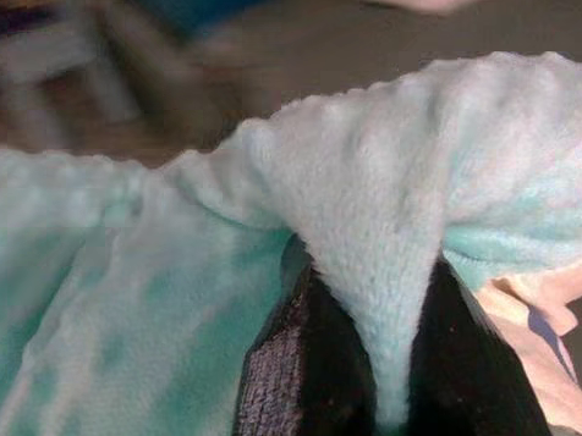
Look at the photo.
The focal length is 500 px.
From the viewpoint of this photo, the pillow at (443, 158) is 7.9 centimetres away.
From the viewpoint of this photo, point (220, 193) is 11.3 centimetres away.
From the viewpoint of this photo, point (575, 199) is 10.0 centimetres away.
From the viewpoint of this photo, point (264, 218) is 10.1 centimetres away.
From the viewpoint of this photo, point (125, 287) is 11.2 centimetres away.
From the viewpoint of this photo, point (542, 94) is 10.1 centimetres away.
